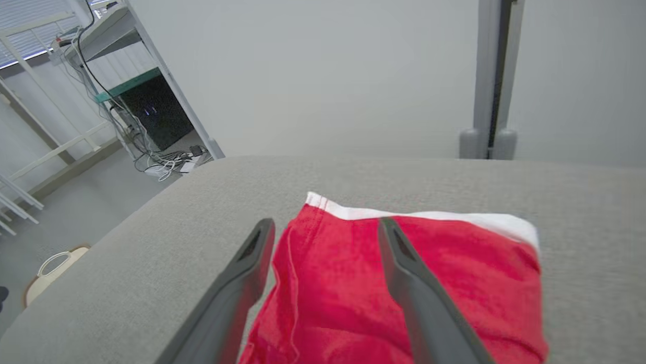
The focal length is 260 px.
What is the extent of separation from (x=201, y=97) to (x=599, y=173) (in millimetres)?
1030

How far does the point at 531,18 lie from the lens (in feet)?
1.35

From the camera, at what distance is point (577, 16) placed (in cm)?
38.2

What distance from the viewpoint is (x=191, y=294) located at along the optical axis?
0.25 meters

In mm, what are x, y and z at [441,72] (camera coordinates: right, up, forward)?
(241, 223, 529)

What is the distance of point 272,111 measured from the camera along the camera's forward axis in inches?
32.26

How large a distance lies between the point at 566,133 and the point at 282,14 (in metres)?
0.65

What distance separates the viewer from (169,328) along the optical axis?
23.0 cm

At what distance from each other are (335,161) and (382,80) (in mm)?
308

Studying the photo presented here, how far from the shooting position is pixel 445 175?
0.960 ft

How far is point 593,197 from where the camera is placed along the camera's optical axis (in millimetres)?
219

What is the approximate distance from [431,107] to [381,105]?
0.379ft

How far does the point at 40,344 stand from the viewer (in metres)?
0.27

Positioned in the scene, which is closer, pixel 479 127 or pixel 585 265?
pixel 585 265

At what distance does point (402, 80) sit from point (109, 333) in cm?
63.1

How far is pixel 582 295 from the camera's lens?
0.16 m

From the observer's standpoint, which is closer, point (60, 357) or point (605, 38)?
point (60, 357)

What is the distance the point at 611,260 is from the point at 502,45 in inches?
17.12

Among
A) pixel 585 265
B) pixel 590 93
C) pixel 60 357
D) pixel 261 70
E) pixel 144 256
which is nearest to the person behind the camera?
pixel 585 265

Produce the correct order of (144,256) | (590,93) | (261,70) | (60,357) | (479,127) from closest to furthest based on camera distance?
(60,357) → (144,256) → (590,93) → (479,127) → (261,70)

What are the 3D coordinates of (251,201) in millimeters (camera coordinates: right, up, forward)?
(-99, -27, 358)

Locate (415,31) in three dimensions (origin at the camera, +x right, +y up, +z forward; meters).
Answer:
(0.178, 0.293, 0.501)
